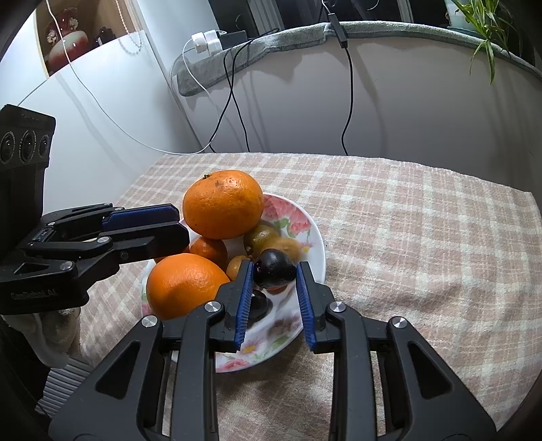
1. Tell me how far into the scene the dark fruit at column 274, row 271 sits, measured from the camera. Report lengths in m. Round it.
It's about 0.11 meters away.
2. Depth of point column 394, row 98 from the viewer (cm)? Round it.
29 centimeters.
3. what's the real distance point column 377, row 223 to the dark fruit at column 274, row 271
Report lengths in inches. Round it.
Estimated: 5 inches.
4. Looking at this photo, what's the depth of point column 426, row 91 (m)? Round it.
Somewhere near 0.24 meters.
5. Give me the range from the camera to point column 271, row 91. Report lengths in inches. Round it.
That's 16 inches.
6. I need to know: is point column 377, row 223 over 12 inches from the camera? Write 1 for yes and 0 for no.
0
